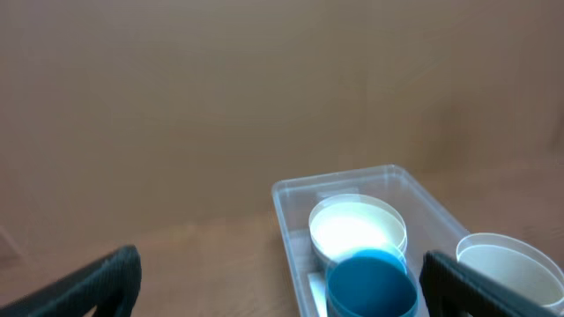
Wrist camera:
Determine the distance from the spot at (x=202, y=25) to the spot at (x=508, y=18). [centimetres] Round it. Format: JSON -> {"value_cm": 67}
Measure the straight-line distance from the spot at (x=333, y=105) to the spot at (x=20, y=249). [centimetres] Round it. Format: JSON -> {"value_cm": 75}
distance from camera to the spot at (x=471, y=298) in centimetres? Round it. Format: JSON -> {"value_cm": 7}
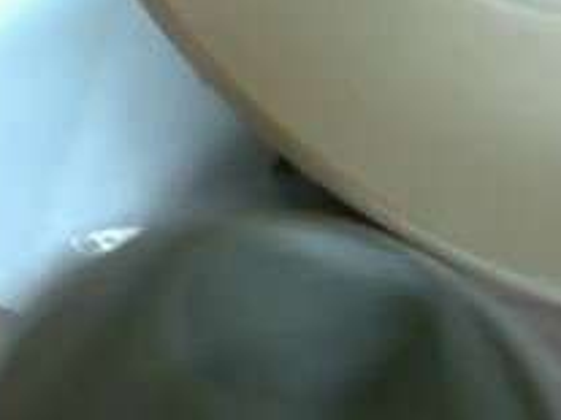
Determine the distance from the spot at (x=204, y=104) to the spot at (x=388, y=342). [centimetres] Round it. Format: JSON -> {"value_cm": 6}
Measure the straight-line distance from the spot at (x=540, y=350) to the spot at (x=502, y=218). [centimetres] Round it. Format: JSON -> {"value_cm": 10}
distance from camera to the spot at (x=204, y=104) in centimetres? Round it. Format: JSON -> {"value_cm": 19}
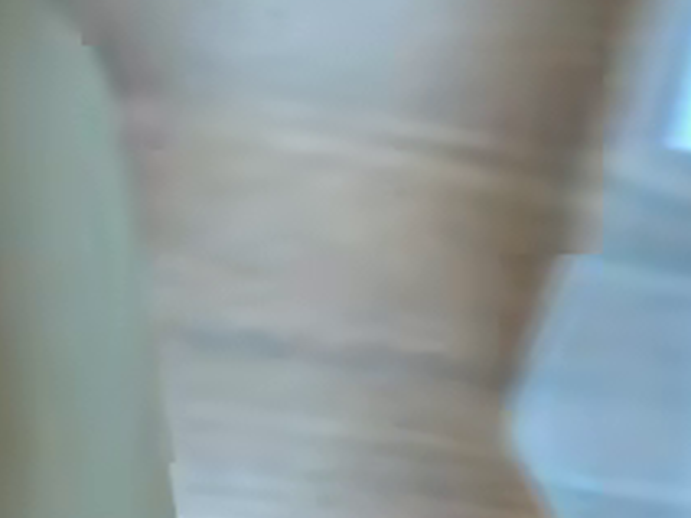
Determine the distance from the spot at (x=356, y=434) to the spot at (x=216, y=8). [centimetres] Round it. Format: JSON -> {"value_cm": 14}
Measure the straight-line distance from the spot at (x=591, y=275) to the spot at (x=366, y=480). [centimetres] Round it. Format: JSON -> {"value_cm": 10}
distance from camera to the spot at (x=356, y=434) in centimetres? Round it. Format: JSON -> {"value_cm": 35}
